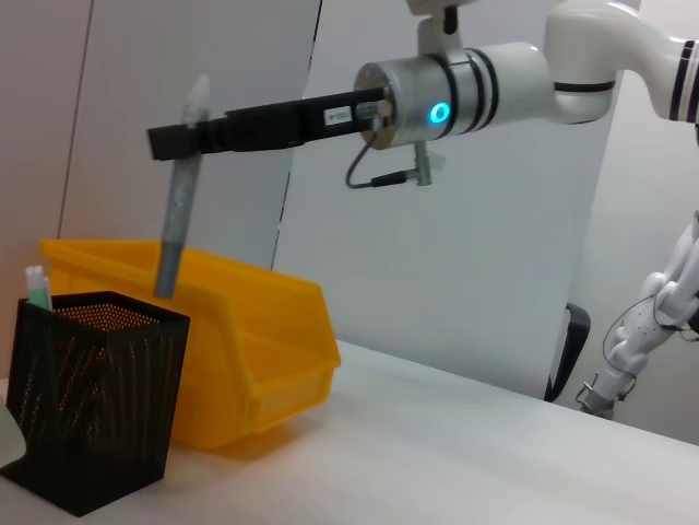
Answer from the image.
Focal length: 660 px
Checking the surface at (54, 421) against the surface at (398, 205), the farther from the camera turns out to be the surface at (398, 205).
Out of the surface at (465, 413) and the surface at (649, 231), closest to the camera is the surface at (465, 413).
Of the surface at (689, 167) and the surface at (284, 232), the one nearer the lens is the surface at (284, 232).
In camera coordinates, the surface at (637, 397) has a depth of 2.56 m.
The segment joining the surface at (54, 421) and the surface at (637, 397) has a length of 2.57 m.
